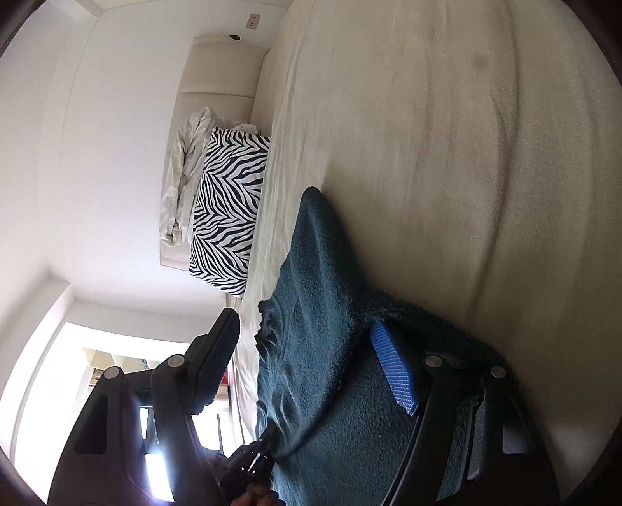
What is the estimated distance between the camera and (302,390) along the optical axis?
22.7 centimetres

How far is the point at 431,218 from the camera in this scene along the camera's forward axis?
107 mm

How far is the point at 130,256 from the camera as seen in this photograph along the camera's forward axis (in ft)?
6.320

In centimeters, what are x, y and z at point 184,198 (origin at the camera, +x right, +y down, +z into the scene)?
(-49.3, -21.5, 87.7)

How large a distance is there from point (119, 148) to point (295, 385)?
2.177 meters

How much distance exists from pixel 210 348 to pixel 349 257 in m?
0.110

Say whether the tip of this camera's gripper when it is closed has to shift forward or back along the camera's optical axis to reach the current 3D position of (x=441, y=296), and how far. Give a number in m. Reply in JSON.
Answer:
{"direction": "back", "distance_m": 0.032}

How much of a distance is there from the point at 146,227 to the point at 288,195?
205.4 cm

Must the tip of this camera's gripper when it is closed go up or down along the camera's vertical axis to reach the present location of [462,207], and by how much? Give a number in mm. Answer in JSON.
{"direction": "up", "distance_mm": 56}

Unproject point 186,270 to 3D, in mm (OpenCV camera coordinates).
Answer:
(-1086, 170, 2005)

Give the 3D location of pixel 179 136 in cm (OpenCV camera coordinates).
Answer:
(-49.3, -45.0, 77.0)

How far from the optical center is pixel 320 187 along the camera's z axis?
0.243 m

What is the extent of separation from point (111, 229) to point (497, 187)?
2.550 meters

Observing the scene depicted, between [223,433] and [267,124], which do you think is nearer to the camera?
[267,124]

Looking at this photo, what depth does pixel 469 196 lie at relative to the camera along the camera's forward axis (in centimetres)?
8.5

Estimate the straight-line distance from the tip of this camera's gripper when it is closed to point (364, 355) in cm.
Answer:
5.1

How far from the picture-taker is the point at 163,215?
88.7cm

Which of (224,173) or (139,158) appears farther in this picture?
(139,158)

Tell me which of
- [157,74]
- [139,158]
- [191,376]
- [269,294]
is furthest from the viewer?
[139,158]

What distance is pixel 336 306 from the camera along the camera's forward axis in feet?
0.486

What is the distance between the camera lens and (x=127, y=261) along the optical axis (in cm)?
194.0

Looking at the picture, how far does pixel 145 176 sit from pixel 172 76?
85.3cm

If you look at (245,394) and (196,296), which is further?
(196,296)

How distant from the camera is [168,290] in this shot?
2.246 m

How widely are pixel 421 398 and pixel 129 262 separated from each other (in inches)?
102.96

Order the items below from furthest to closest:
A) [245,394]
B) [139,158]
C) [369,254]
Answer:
1. [139,158]
2. [245,394]
3. [369,254]

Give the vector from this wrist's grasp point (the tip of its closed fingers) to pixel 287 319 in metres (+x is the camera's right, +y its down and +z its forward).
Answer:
(-0.024, 0.050, 0.169)
